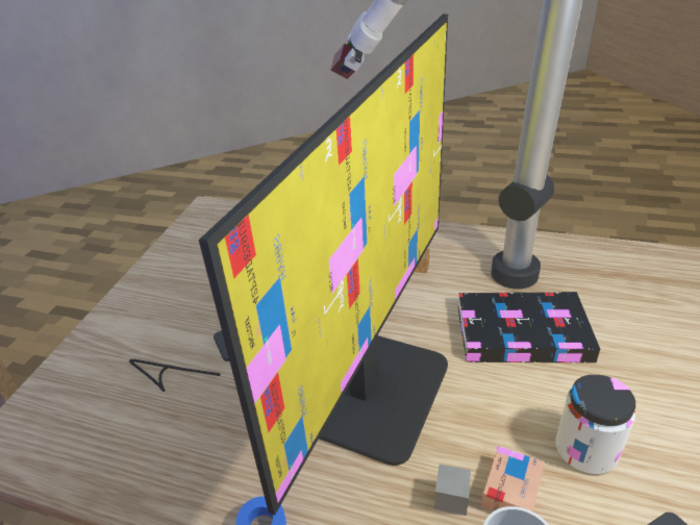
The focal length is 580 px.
Let me know whether the book at 526,328 is farther from the camera than 40cm. Reply YES or NO. -> YES
How far does the surface at 391,372 sit from the cube at 452,490? -> Approximately 22.9cm
Range to the jar at 596,423? -> Approximately 71.2cm
For this image, determine the depth of the cube at 452,490. -> Approximately 71.4cm
How much further away from here is the surface at 391,372 than the surface at 308,288? -> Approximately 34.1cm
